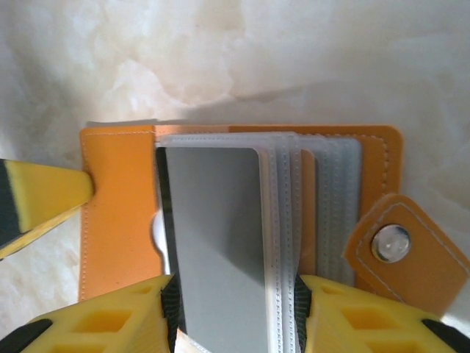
* **sideways move to the grey credit card at pixel (217,235) (mm; count right as positive):** -7
* **the grey credit card at pixel (217,235) along-axis offset from the gripper tips (mm):** 15
* **the grey credit card at pixel (217,235) height off gripper centerline, wrist view (mm; positive means down):** -10
